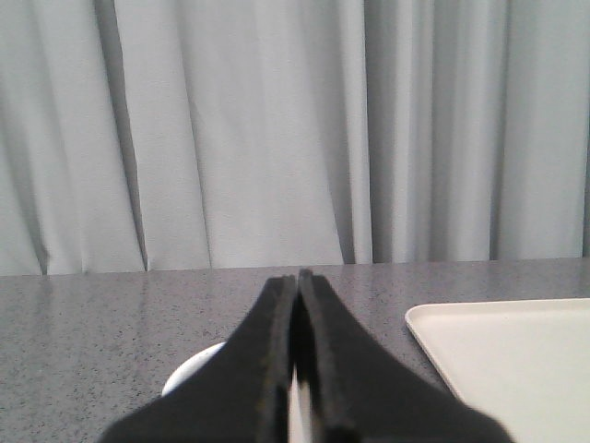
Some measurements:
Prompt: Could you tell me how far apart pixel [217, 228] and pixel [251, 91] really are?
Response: 8 inches.

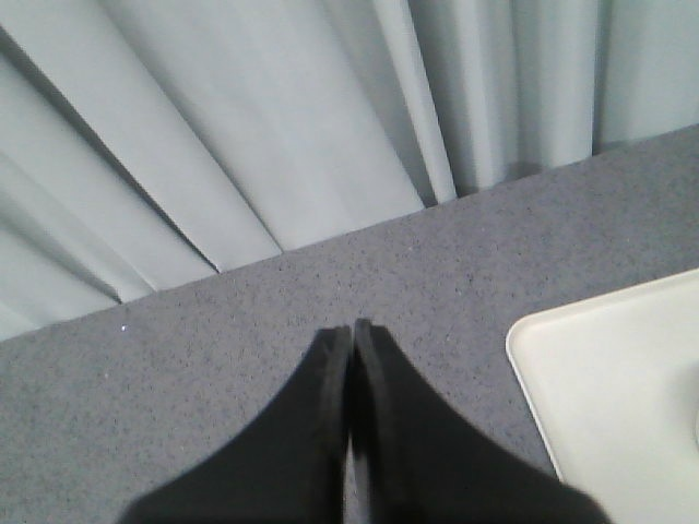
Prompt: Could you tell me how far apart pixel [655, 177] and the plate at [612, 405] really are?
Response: 11 inches.

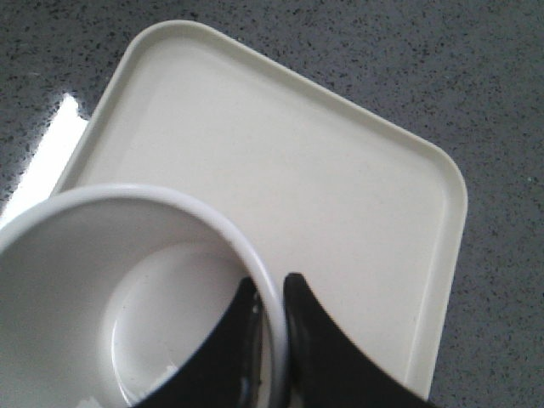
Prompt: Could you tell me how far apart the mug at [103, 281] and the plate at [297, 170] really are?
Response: 5 inches.

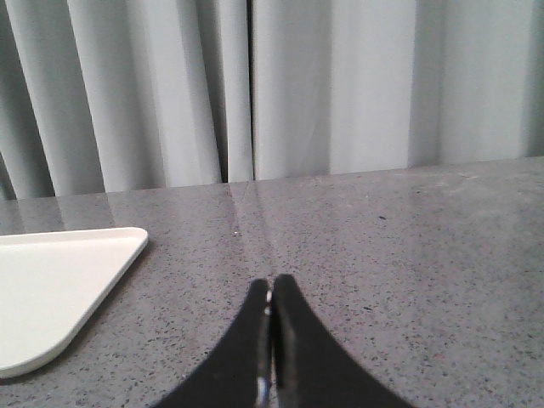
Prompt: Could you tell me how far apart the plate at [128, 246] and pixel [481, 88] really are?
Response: 21 inches.

